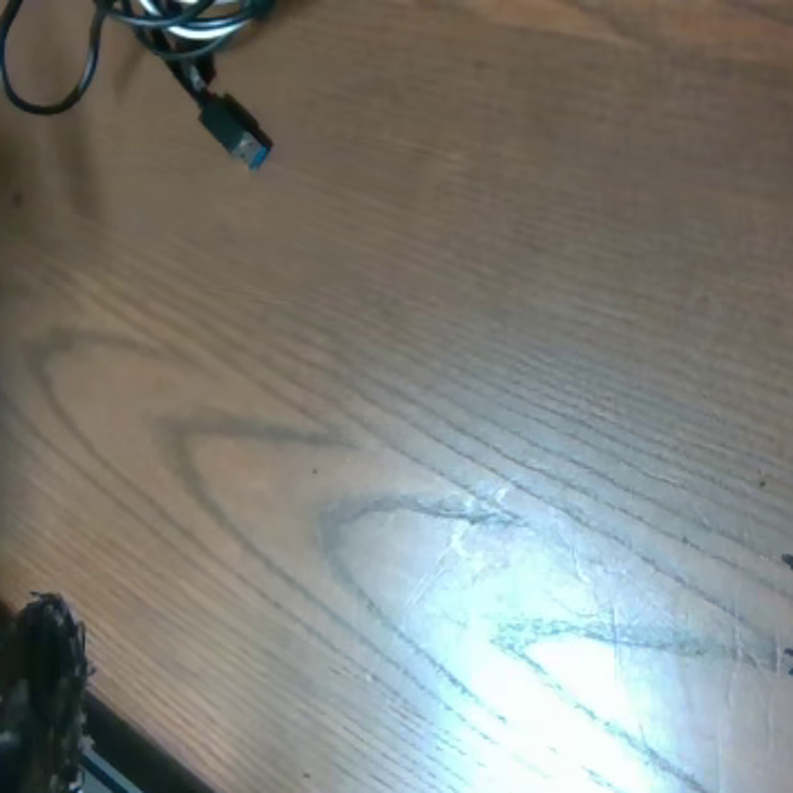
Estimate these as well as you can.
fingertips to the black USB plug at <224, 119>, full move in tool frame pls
Left: 9.6 cm; up: 5.0 cm; forward: 28.1 cm.
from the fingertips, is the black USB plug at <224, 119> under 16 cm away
No.
